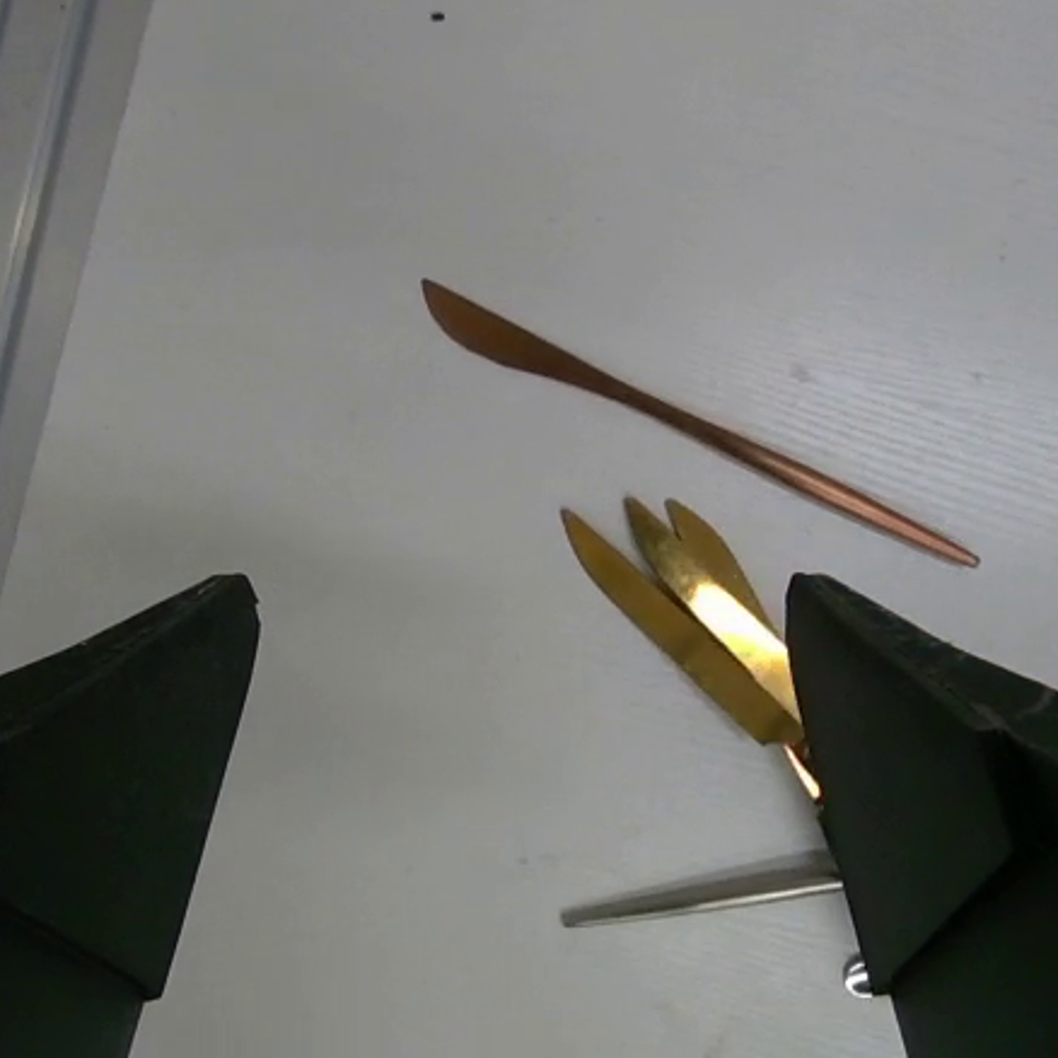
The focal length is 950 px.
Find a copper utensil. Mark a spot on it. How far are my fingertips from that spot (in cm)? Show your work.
Where the fingertips would meet: at (513, 594), depth ≈ 14.9 cm
Copper utensil: at (481, 332), depth ≈ 32.3 cm
Forward = object depth − fingertip depth = 32.3 − 14.9 = 17.4 cm
Right of the fingertips ≈ -1.8 cm
Down from the fingertips ≈ -7.1 cm
Distance = √(forward² + right² + down²) = √(17.4² + (-1.8)² + (-7.1)²) = 18.9 cm
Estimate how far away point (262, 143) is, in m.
0.320
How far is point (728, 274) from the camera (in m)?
0.324
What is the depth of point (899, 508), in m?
0.327
